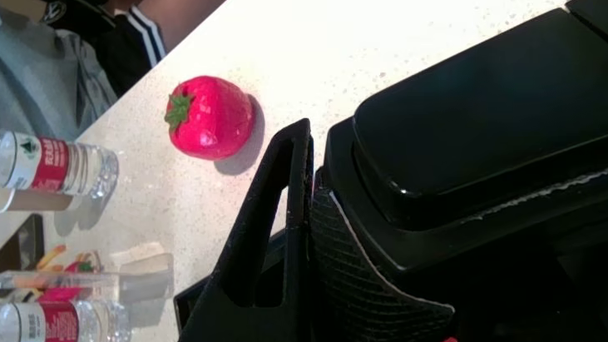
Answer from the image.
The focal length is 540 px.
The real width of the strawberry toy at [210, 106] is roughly 7.6 cm.
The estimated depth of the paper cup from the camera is 65.3 cm.
